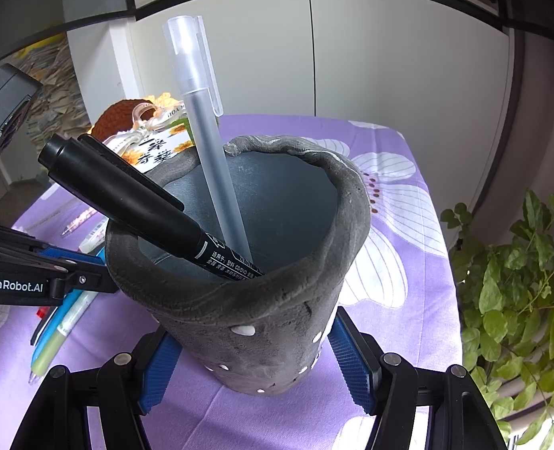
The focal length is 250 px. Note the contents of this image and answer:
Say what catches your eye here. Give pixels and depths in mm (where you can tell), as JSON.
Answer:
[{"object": "leafy plant", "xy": [521, 276]}, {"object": "black marker", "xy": [121, 196], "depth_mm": 45}, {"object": "frosted pen", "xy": [205, 124], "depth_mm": 72}, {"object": "grey pen holder", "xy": [261, 308], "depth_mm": 40}]

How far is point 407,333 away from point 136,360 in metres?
0.139

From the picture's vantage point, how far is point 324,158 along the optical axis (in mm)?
71

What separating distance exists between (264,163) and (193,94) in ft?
0.115

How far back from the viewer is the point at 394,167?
0.847ft

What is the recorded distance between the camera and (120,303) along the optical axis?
0.461 ft

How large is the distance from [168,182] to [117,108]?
360 mm

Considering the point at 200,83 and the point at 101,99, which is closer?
the point at 200,83

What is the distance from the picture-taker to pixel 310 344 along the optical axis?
63mm

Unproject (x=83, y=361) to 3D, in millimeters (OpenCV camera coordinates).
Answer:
(-125, 86, 104)

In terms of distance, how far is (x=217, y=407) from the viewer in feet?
0.311

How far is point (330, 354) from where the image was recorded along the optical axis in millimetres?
116

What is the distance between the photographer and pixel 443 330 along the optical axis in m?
0.118

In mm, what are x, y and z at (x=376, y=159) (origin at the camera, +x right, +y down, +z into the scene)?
(119, -79, 273)

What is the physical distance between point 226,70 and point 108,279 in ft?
1.955

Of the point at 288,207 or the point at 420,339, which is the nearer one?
the point at 288,207

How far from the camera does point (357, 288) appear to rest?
0.147 m

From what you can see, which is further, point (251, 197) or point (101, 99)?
point (101, 99)
